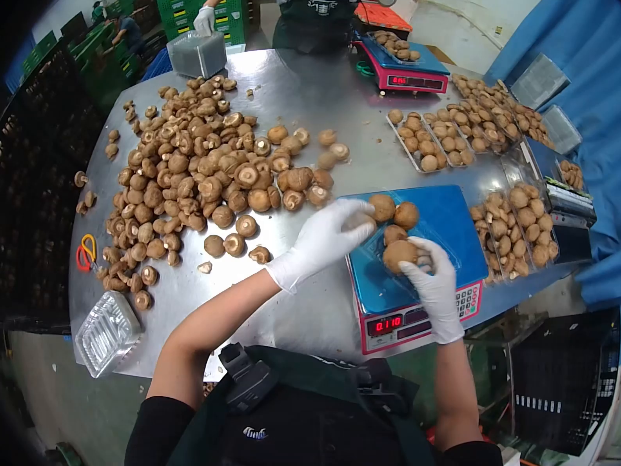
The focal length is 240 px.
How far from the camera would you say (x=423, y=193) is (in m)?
0.450

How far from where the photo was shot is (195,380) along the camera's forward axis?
0.234m

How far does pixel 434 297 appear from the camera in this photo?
30.0cm

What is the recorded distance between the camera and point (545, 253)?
355 millimetres

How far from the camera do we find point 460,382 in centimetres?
26.3

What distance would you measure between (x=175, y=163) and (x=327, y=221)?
15.24 inches

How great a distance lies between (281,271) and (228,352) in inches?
4.96

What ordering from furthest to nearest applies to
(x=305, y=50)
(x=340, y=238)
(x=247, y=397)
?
(x=305, y=50)
(x=340, y=238)
(x=247, y=397)

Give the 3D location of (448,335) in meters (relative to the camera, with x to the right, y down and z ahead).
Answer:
(0.198, 0.152, 0.287)

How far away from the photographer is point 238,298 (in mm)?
294

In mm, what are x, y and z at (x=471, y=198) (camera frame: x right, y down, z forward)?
(445, -98, 558)

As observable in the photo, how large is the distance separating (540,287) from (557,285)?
639 millimetres

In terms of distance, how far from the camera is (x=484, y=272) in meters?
0.405

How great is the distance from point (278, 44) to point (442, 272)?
0.970 meters

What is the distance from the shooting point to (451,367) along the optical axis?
0.281 m

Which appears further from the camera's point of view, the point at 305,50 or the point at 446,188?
the point at 305,50

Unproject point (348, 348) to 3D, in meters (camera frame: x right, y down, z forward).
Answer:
(0.075, 0.242, 0.457)

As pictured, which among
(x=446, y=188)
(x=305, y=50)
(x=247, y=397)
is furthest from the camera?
(x=305, y=50)

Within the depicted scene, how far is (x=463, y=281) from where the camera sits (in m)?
0.398

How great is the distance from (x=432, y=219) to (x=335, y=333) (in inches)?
12.00

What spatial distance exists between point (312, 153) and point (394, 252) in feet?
1.243
